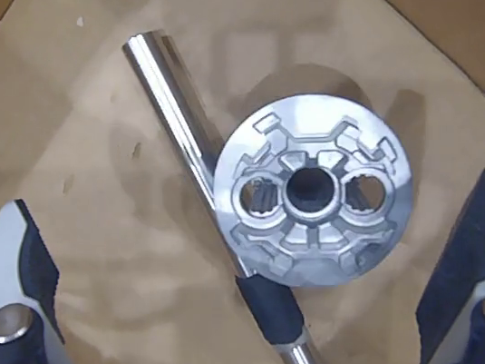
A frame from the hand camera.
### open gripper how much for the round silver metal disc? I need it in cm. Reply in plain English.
About 5.5 cm across.

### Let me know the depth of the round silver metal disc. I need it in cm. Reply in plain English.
Around 11.9 cm.

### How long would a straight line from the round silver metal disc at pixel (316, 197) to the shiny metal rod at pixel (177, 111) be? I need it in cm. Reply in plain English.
7.3 cm or so.

